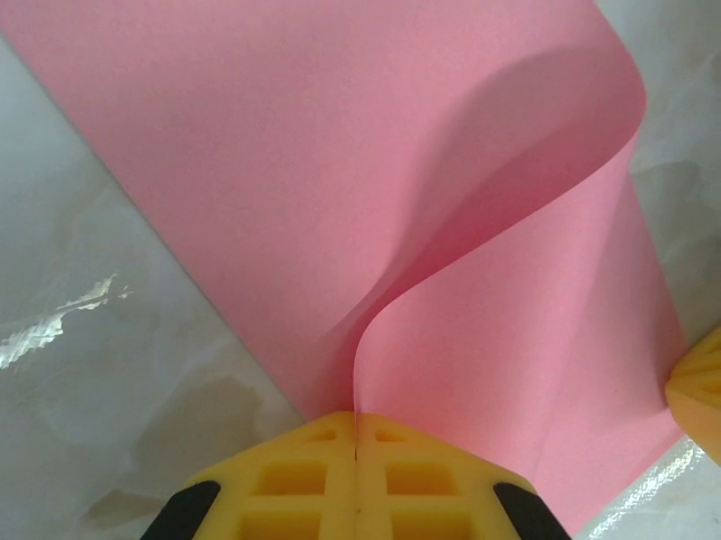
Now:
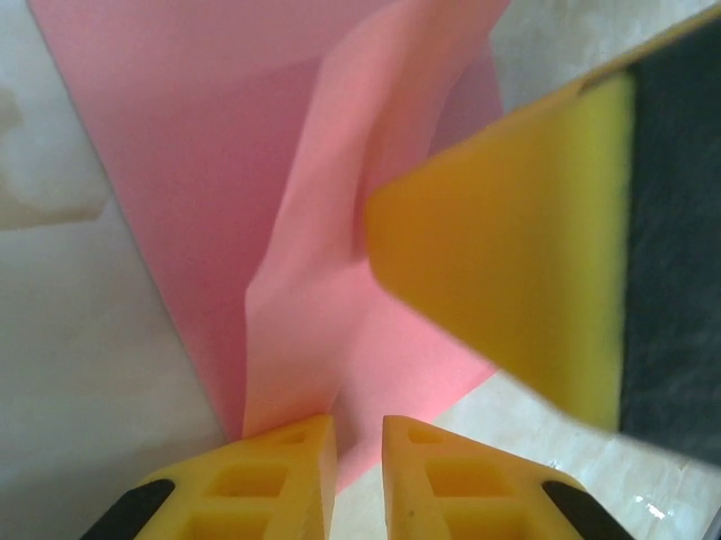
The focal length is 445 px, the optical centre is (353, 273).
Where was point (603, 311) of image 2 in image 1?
out of view
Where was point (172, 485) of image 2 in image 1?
on the gripper
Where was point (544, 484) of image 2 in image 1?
on the gripper
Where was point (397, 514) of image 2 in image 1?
on the gripper
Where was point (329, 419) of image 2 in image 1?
moved
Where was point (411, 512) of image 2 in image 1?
on the gripper
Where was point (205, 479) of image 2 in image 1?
on the gripper
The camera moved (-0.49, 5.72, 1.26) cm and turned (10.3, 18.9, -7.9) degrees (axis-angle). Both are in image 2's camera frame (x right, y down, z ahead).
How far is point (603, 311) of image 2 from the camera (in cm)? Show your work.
Same point in image 1: out of view, so can't triangulate
Estimated depth ≈ 3.7 cm
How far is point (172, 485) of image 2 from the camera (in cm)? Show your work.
Same point in image 1: it moves with the camera, so can't triangulate
Estimated depth ≈ 6.3 cm
